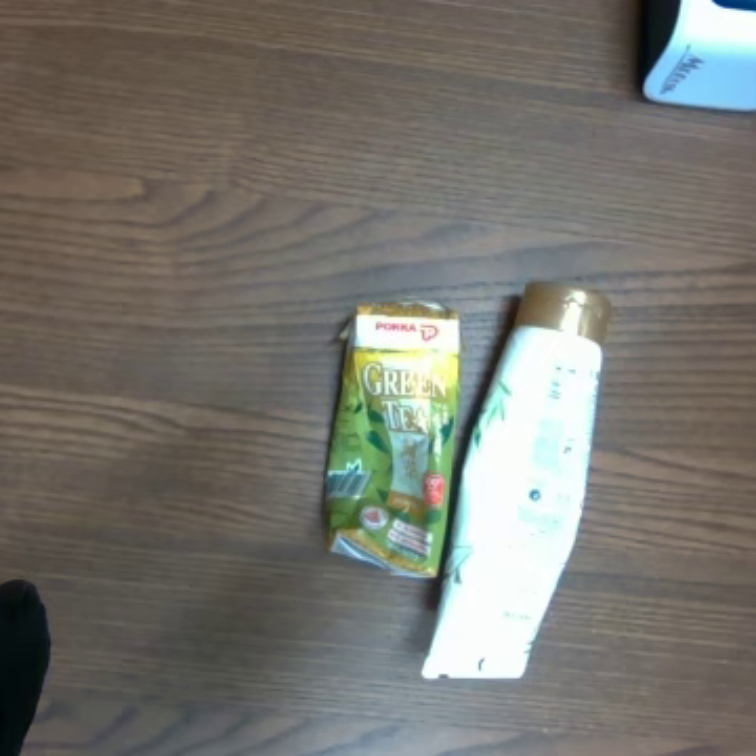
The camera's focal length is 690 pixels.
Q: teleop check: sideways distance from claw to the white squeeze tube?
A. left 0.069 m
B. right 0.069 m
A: B
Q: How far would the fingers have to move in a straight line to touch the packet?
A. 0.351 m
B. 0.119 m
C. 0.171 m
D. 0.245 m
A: D
